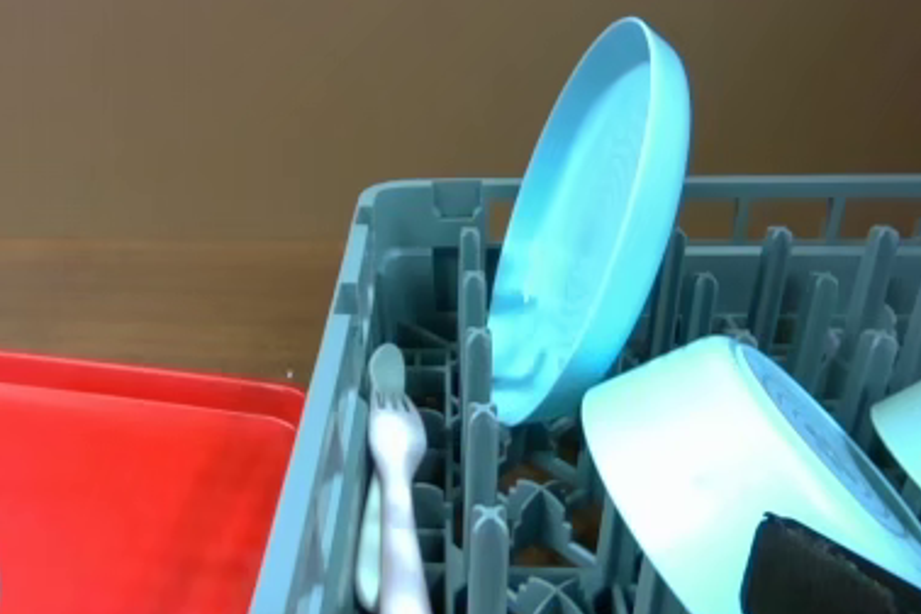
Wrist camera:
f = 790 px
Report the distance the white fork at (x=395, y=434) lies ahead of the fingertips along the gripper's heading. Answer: Around 20.3 centimeters
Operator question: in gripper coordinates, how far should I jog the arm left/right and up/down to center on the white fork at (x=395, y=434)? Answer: Right 1.0 centimeters; down 13.4 centimeters
